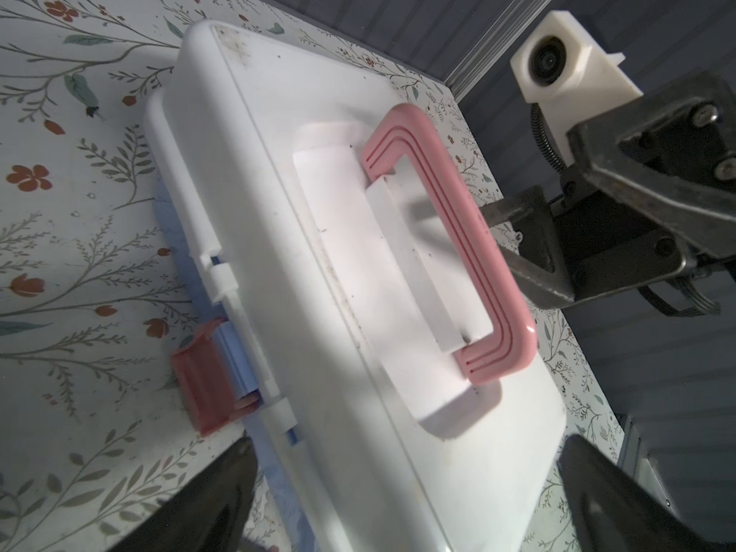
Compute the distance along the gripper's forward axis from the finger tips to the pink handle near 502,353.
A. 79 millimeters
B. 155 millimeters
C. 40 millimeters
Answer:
C
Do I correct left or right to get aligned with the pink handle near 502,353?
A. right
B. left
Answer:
A
